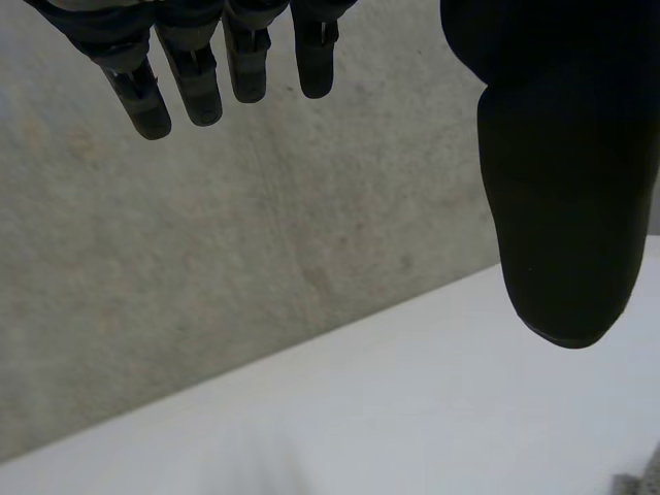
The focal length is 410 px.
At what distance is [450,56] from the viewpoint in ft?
2.52

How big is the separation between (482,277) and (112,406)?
688mm

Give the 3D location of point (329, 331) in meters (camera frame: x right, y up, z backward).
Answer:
(-0.003, -0.146, -0.735)

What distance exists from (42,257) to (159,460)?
333 mm

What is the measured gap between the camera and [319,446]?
43.6 cm

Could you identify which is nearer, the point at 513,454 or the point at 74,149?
the point at 513,454

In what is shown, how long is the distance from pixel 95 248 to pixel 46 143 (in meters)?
0.16

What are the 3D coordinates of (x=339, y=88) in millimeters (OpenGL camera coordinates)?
(15, 283, -702)

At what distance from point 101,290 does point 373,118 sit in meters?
0.53

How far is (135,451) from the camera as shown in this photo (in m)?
0.52

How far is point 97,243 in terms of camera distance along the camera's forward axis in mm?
599

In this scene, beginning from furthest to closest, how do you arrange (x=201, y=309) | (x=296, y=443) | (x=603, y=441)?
(x=201, y=309) > (x=296, y=443) > (x=603, y=441)

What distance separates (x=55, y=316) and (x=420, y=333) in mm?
550

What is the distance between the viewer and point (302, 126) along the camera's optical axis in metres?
0.69

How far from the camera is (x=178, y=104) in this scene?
61.7 centimetres

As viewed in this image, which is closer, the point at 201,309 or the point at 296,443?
the point at 296,443

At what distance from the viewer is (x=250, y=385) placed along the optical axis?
2.016 ft

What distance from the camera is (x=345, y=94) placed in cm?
70.6

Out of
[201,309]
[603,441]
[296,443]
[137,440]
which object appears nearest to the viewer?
[603,441]

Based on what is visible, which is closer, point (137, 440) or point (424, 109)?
point (137, 440)

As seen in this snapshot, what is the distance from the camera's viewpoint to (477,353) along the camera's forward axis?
0.54 m

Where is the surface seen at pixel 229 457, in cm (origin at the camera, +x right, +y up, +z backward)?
(-11.5, -23.4, -45.6)

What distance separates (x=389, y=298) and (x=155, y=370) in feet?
1.39
